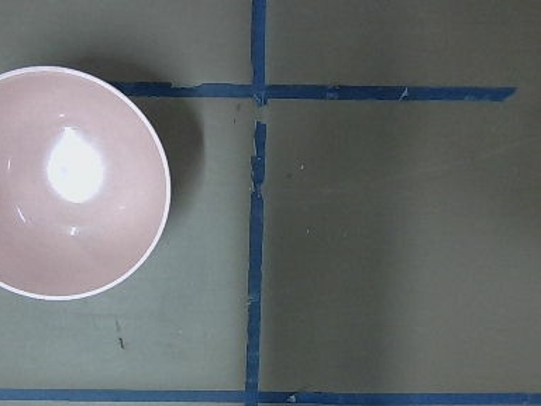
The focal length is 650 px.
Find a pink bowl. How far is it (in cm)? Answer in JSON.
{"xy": [52, 178], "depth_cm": 47.5}
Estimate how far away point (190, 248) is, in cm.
49.2
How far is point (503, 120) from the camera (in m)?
0.47
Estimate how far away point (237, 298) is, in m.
0.50
